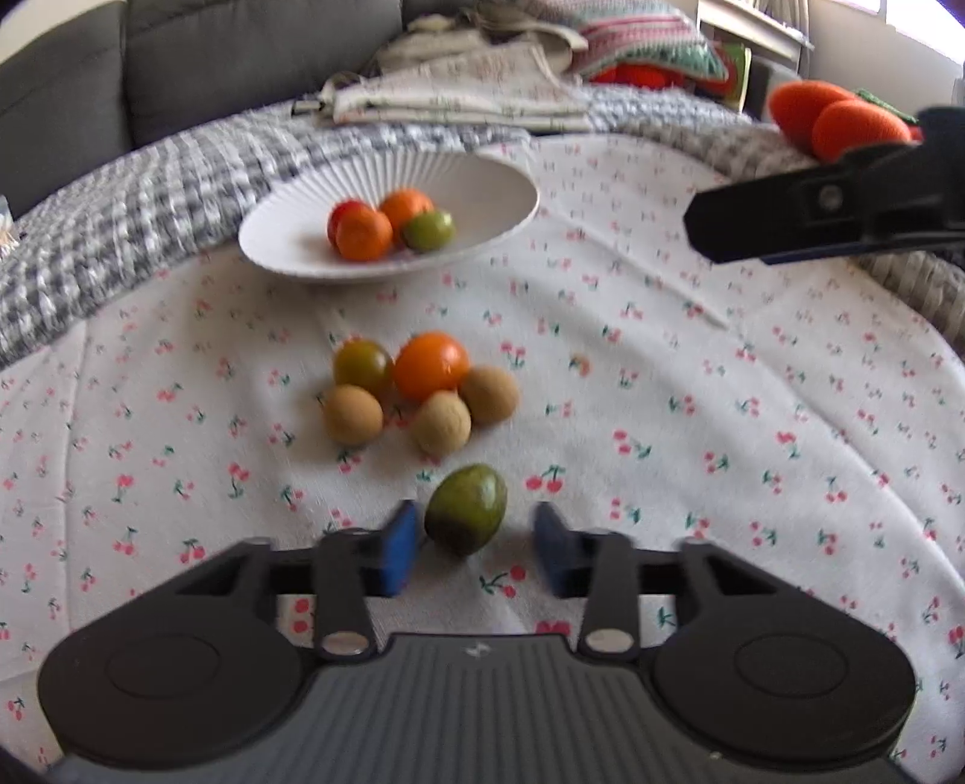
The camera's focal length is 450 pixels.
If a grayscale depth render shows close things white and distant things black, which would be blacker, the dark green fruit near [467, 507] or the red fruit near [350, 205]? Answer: the red fruit
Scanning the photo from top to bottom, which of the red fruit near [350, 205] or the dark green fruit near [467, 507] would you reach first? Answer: the red fruit
